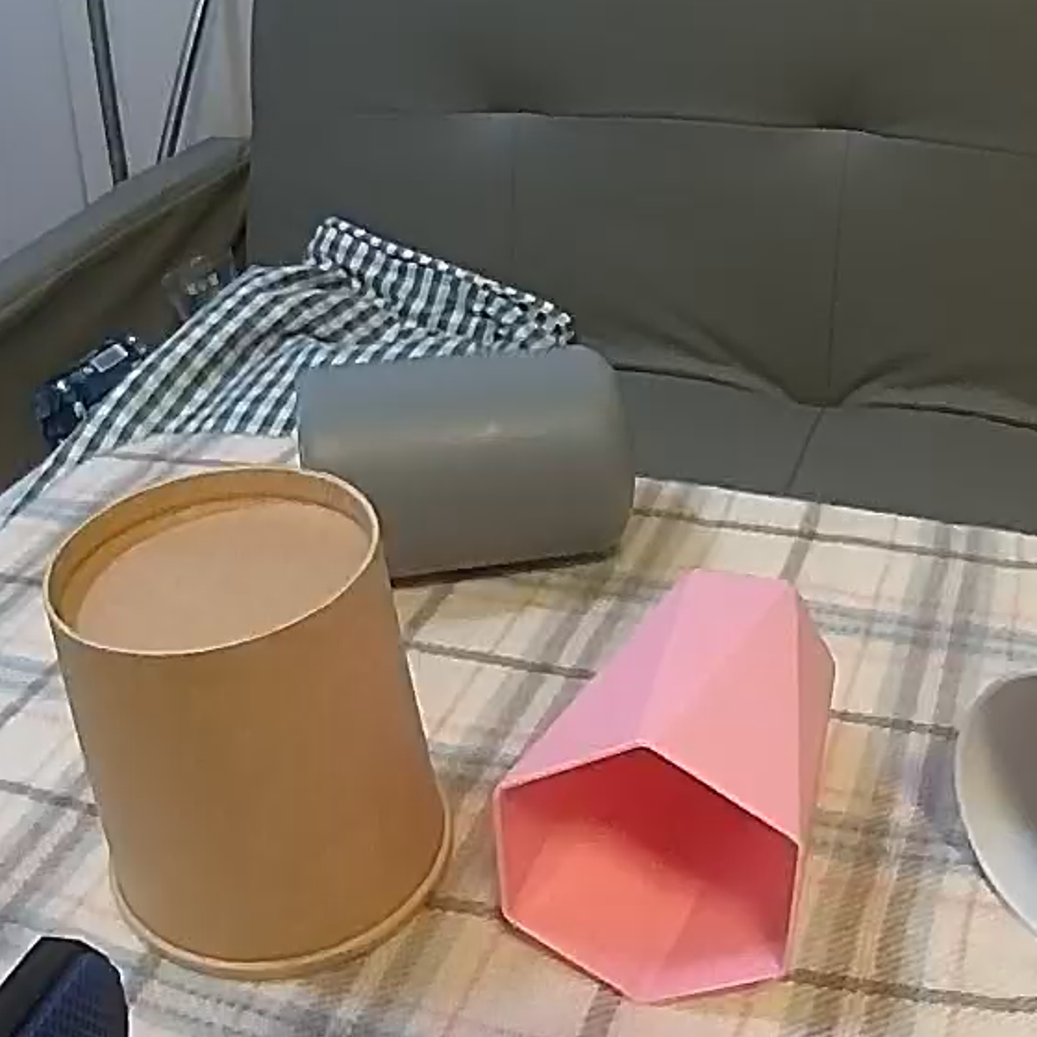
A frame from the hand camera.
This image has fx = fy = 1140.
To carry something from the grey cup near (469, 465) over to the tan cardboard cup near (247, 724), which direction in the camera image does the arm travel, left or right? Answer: Left.
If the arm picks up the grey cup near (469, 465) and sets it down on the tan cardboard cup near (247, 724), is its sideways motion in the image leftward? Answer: Yes.
